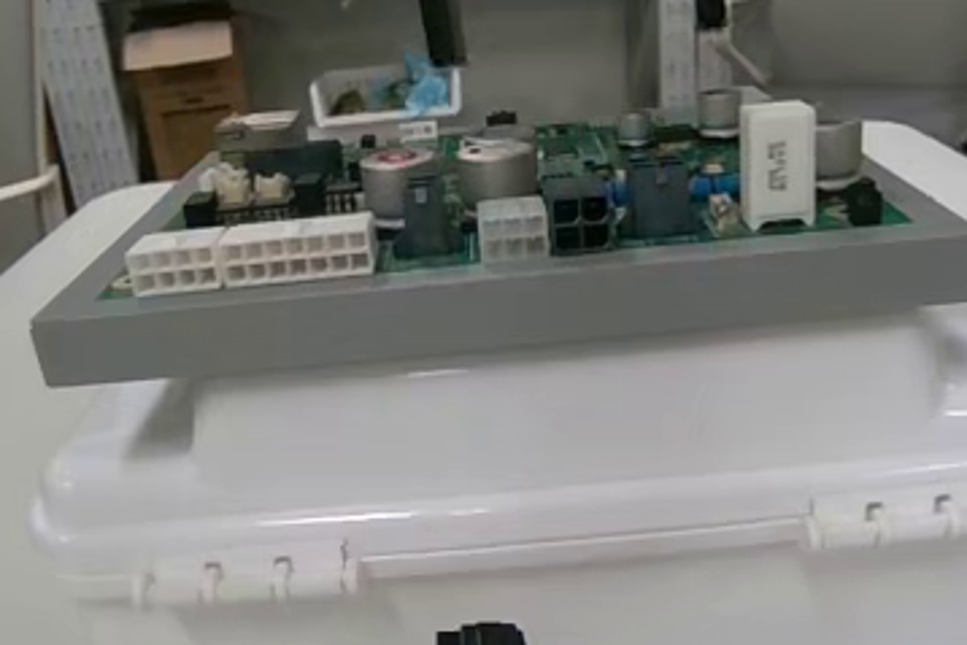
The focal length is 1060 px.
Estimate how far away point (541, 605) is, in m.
0.245
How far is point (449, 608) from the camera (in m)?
0.244
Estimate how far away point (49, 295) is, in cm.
69.9
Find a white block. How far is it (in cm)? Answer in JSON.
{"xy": [776, 147], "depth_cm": 21.5}
